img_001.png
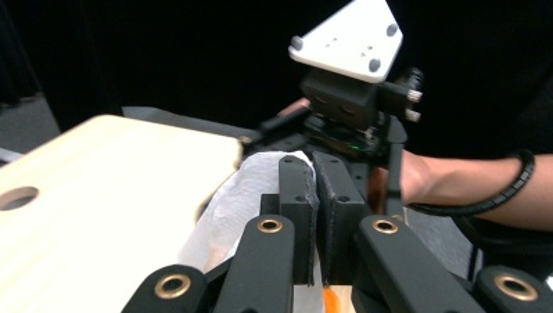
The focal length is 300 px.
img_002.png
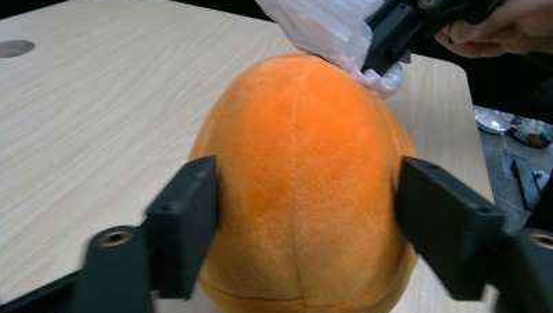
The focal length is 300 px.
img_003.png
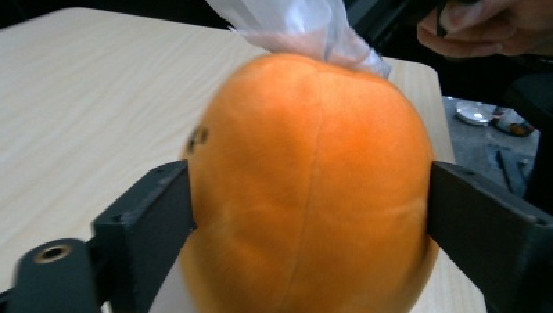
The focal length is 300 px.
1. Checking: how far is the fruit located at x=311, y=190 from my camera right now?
Roughly 7.7 cm.
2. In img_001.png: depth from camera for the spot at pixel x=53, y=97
Roughly 135.8 cm.
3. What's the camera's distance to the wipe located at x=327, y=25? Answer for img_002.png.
Roughly 13.5 cm.
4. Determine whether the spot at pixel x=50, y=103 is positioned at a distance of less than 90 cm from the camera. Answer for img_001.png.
No.
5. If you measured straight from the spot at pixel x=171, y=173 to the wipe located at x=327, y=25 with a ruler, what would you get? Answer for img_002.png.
Roughly 15.4 cm.
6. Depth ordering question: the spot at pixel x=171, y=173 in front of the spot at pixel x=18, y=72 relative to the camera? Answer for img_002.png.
Yes.
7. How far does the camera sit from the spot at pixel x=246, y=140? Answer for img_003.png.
Roughly 8.1 cm.
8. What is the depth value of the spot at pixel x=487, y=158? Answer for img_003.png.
Roughly 132.1 cm.
